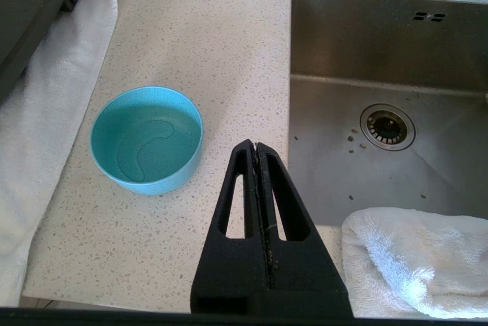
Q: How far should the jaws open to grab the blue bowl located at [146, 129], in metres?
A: 0.114 m
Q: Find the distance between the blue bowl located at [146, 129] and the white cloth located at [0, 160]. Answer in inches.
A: 6.7 in
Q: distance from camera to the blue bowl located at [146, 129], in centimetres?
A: 34.0 cm
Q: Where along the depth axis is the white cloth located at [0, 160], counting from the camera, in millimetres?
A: 330 mm
